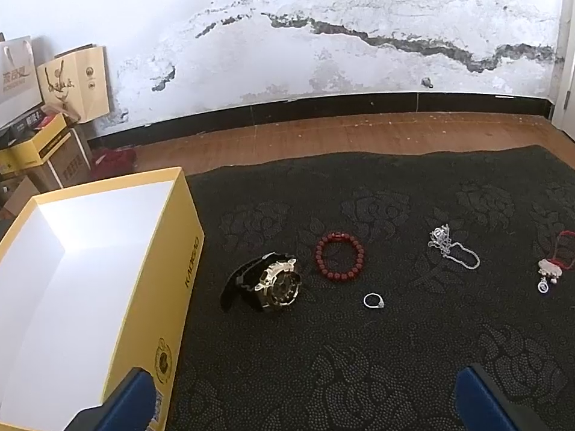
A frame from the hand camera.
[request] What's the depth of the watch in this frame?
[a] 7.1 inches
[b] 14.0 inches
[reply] [b]
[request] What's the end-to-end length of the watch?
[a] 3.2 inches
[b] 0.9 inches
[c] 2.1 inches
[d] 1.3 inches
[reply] [a]
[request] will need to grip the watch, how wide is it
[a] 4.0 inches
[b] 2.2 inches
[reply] [b]
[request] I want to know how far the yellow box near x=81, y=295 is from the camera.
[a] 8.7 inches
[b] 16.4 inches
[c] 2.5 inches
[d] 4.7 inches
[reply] [b]
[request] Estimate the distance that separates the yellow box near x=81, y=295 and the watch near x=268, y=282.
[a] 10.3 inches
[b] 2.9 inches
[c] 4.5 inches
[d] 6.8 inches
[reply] [a]
